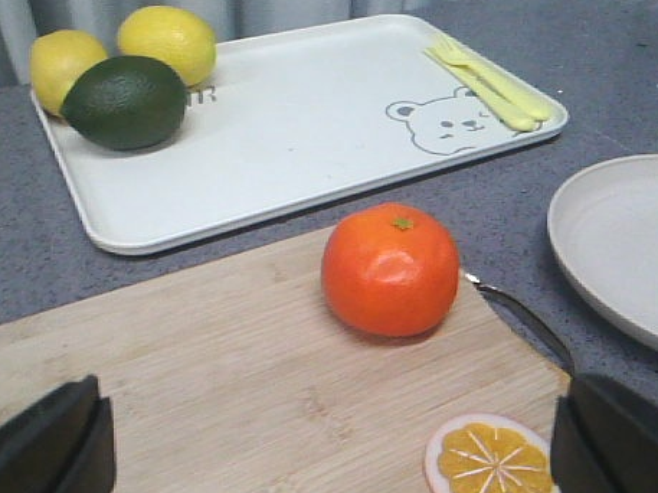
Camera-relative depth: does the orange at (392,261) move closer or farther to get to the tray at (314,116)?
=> farther
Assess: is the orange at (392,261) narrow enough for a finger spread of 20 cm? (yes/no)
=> yes
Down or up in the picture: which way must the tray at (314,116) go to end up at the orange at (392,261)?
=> down
